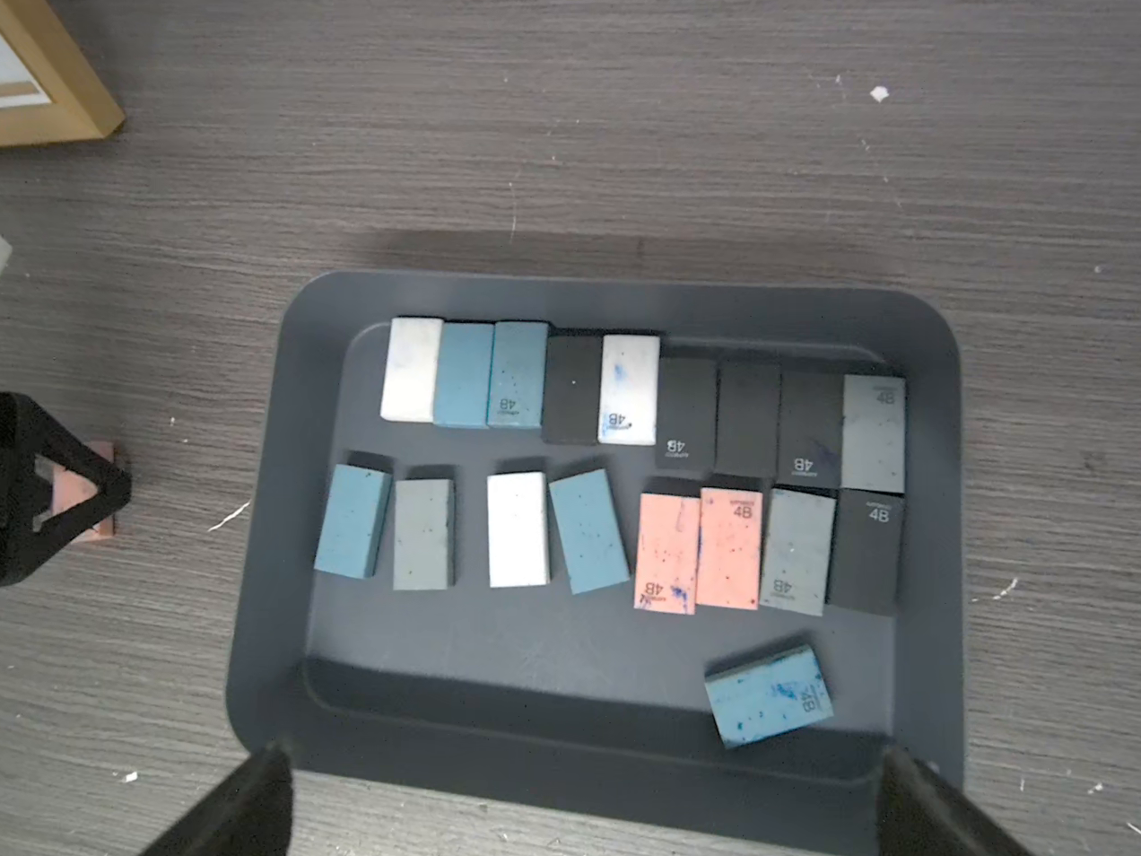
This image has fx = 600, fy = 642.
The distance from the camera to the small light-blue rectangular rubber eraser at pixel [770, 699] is 9.3 inches.
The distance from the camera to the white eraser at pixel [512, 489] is 10.3 inches.
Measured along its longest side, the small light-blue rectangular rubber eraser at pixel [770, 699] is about 1.8 inches.
